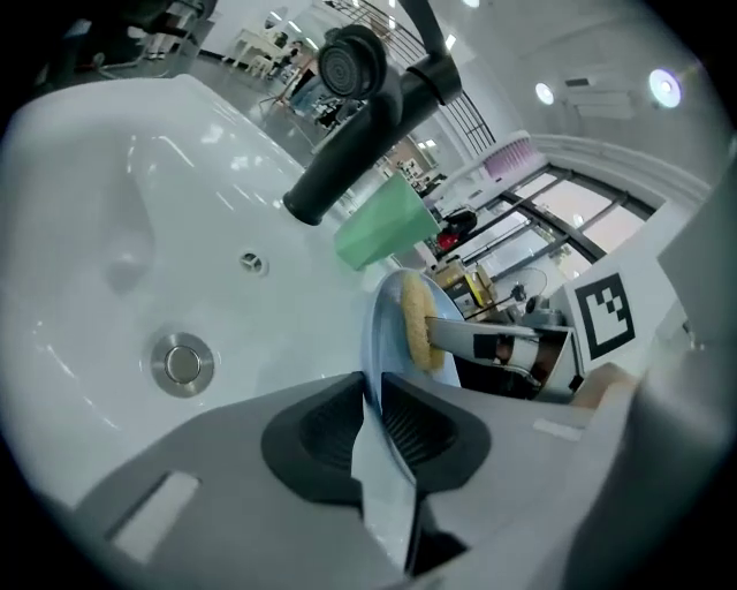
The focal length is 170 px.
From where the picture was taken, pixel (373, 136) is about 104 millimetres away.
The distance from the camera to pixel (253, 391) is 69 millimetres.
For pixel (276, 156) versus pixel (386, 134), closer to the camera is pixel (386, 134).
